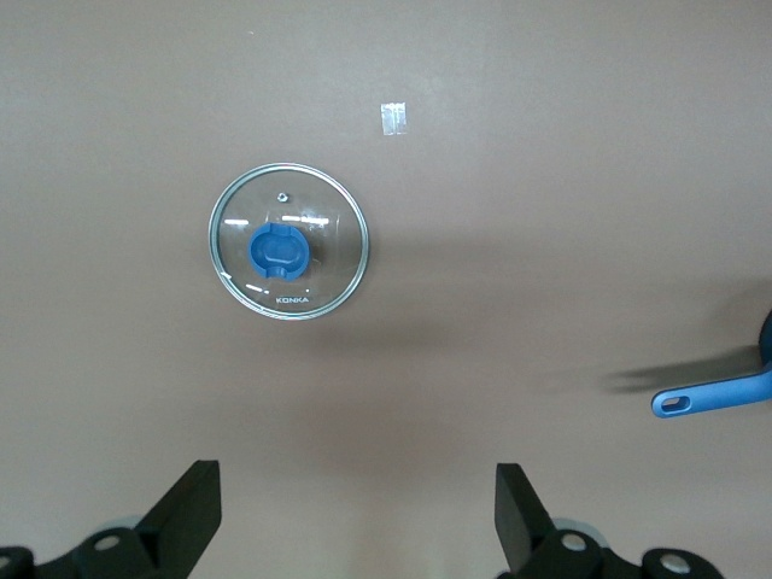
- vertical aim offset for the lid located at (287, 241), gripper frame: Up 8.8cm
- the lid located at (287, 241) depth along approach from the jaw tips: 30.1cm
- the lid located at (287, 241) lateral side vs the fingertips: Left
